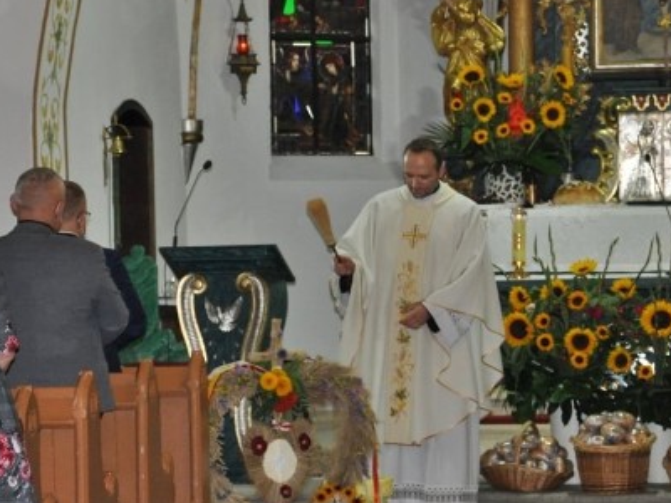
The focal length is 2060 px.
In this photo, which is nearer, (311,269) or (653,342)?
(653,342)

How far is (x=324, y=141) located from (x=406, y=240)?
7.33 metres

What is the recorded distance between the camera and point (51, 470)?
24.6 ft

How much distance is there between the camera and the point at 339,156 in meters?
18.1

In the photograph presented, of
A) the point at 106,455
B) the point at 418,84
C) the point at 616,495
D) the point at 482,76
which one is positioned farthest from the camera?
the point at 418,84

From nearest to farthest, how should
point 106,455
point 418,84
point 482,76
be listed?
point 106,455 → point 482,76 → point 418,84

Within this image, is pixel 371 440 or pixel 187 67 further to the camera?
pixel 187 67

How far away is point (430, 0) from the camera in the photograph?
1838 centimetres

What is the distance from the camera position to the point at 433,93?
60.1 ft

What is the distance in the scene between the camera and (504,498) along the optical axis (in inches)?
413

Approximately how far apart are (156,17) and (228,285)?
5169mm

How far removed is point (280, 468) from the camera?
375 inches

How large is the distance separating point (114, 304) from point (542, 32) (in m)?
10.0

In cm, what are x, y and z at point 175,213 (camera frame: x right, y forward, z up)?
(-132, 1705, 31)

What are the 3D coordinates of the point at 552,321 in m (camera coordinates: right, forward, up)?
(1.14, 10.78, -0.37)

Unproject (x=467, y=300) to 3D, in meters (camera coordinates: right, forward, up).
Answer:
(0.67, 10.52, -0.25)

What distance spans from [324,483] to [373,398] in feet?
4.31

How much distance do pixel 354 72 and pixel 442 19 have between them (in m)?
1.35

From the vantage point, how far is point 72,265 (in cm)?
786

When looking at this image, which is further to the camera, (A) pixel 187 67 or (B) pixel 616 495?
(A) pixel 187 67

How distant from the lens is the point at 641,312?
1062cm

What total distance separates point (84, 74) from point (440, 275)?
18.3 ft

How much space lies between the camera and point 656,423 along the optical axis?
10.8 metres
